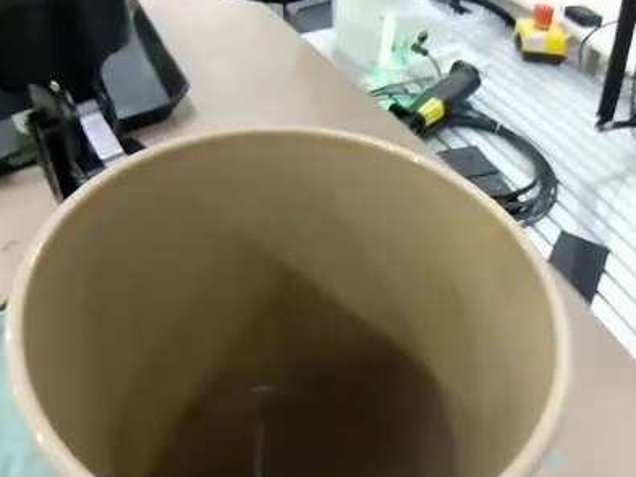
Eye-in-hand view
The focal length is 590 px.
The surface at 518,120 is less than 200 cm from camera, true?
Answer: Yes
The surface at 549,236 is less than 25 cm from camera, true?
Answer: No
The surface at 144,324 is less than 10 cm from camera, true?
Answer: No
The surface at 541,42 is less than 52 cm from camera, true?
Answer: No
